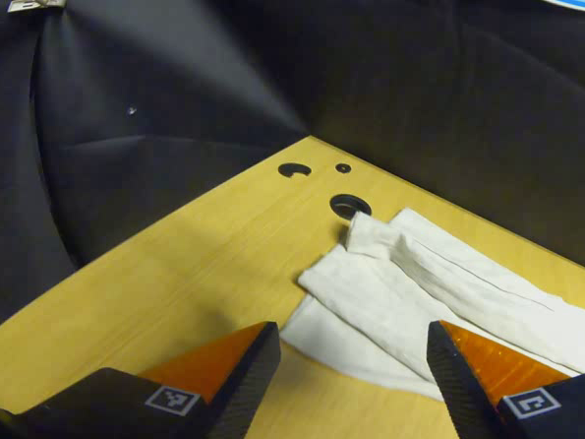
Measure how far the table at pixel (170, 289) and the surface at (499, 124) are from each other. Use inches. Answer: About 15.8 inches apart.
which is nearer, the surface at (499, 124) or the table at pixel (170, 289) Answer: The table at pixel (170, 289) is closest.
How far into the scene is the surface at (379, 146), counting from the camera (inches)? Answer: Approximately 17.4 inches.
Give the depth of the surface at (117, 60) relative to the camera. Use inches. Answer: 16.3 inches from the camera.
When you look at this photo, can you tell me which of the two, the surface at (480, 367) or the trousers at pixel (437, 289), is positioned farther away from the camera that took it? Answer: The trousers at pixel (437, 289) lies farther out.
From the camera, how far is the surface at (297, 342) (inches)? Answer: Close to 9.3 inches.
